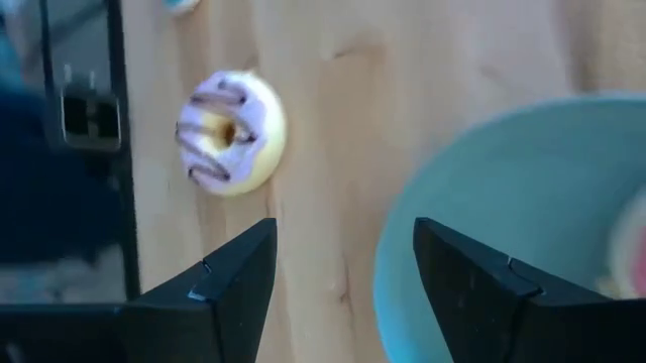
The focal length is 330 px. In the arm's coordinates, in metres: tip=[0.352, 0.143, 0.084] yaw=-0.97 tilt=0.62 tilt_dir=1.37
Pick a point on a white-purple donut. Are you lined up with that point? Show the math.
White-purple donut: pixel (231, 131)
Spot straight below the gripper: (407, 223)
Gap right in the image ≈ -0.113 m
Gap up in the image ≈ 0.059 m
Image right, in the arm's axes = (cos(yaw), sin(yaw)) = (cos(-0.97), sin(-0.97)) = (0.565, -0.825)
Image up, in the arm's axes = (-sin(yaw), cos(yaw)) = (0.825, 0.565)
Move = gap right × image right + gap up × image up = -0.113 × (0.565, -0.825) + 0.059 × (0.825, 0.565) = (-0.015, 0.127) m
New position = tip + move = (0.352, 0.143) + (-0.015, 0.127) = (0.337, 0.270) m
Distance to move = √((-0.015)² + 0.127²) = 0.128 m
Lined up (within 0.02 m)? 0.128 ≥ 0.02, so no
